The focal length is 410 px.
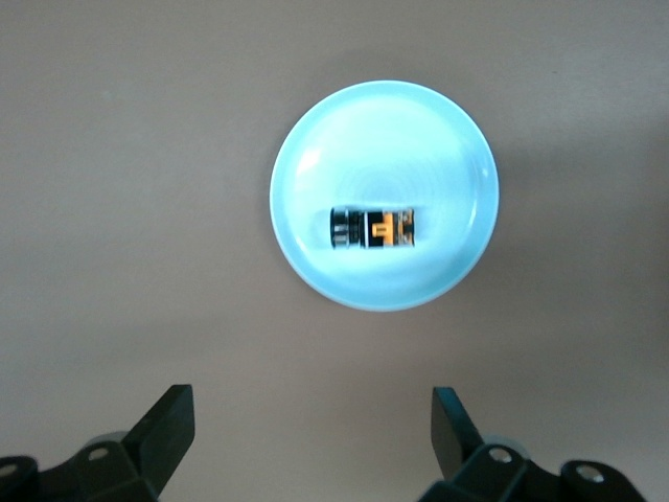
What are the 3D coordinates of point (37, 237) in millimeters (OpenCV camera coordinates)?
(-271, -16, 362)

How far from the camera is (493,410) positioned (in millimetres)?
387

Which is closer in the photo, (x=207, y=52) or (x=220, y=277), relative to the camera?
(x=207, y=52)

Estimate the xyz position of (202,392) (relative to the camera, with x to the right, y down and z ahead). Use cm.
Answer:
(-13.1, 13.3, 39.0)

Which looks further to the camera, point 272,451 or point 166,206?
point 272,451

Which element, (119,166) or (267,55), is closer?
(267,55)

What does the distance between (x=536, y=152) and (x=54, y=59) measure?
406 millimetres

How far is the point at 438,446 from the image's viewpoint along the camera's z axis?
0.14 meters

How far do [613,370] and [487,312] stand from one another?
134 millimetres

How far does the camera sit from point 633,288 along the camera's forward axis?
35.9 centimetres

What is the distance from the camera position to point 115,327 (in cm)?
37.8

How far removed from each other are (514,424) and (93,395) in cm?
41.1

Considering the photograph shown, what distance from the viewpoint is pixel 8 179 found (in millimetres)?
351

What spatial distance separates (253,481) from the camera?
1.344ft

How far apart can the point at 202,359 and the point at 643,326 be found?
0.41 metres

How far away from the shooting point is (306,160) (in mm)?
332

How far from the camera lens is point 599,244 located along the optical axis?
0.35 metres

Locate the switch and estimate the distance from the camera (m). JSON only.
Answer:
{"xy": [373, 228], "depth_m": 0.317}
